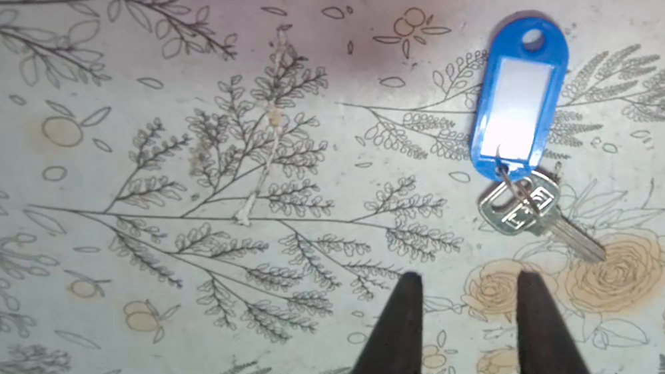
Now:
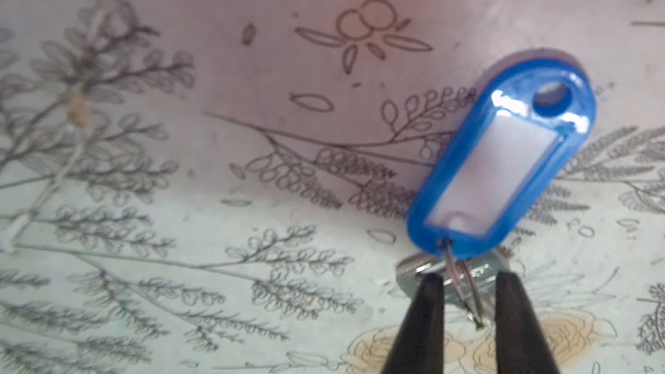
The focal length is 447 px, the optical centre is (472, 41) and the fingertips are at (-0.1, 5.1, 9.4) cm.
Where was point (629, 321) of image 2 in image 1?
out of view
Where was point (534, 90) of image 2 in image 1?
[520, 41]
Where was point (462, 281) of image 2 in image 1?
[527, 206]
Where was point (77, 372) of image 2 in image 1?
[290, 327]
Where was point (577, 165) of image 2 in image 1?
[576, 91]
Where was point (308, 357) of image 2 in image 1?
[437, 301]
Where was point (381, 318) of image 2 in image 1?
[481, 254]
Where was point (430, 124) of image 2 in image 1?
[465, 81]
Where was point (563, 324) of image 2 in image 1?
[631, 245]
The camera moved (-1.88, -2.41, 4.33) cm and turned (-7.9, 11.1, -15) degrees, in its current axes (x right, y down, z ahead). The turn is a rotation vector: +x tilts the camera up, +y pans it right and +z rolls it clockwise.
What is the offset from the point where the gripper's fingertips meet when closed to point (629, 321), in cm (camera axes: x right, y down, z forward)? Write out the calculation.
Match in image 1: out of view, so can't triangulate
Estimated depth ≈ 13.7 cm
Right of the camera ≈ 4.9 cm
Down from the camera ≈ 8.0 cm
Offset = (right, down, depth) - fingertips = (4.9, 8.0, 13.7) - (-0.1, 5.1, 9.4) = (5.0, 2.9, 4.3) cm
Between the fingers? no
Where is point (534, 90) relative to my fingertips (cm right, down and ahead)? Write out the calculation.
Match in image 1: (520, 41)
Lens distortion: small
With the camera's turn undone = (520, 41) rotated by (7.9, -11.1, 15) degrees = (440, -19)
Parallax in y = -19 - 90 = -109 px
Pixels from centre = -19 - 41 = -60 px
Depth = (focal length · move down - pixels from centre · move ahead) / parallax = (447 · (-2.41) - (-60) · 4.33) / (-109) = (-1077.27 - (-259.8)) / (-109) = -817.47 / (-109) = 7.5 cm
Right of the camera = (x - centre x) · depth / focal length = (534 - 472) · 7.5 / 447 = 1.0 cm
Down from the camera = (y - centre y) · depth / focal length = (90 - 41) · 7.5 / 447 = 0.8 cm
Offset = (right, down, depth) - fingertips = (1.0, 0.8, 7.5) - (-0.1, 5.1, 9.4) = (1.1, -4.3, -1.9) cm
Between the fingers? no
